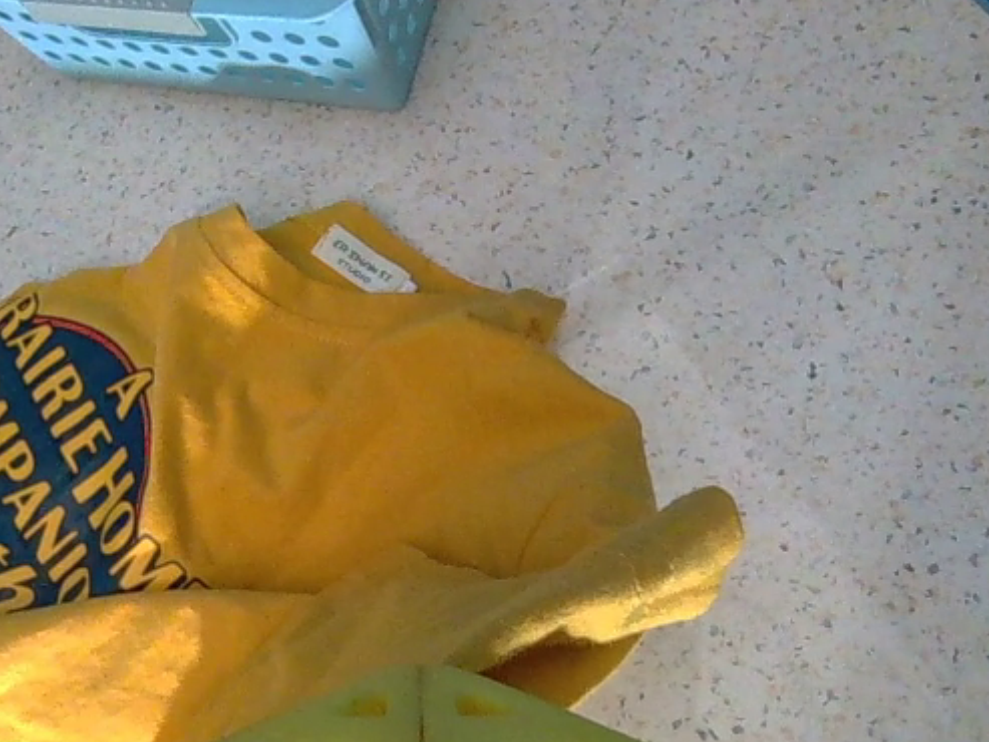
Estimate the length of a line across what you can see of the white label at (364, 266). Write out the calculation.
Actual span: about 4.1 cm
Edges: (323, 239), (403, 292)
Apparent span = sqrt((403 - 323)^2 + (292 - 239)^2) = 96 px
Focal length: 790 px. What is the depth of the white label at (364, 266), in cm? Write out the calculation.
Distance from the camera = focal length * actual span / apparent span = 790 * 4.1 / 96 = 33.7 cm
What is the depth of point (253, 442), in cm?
30.0
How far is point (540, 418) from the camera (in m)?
0.275
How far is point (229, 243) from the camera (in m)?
0.311
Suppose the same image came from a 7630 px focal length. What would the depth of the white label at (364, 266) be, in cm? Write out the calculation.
Distance from the camera = focal length * actual span / apparent span = 7630 * 4.1 / 96 = 325.9 cm
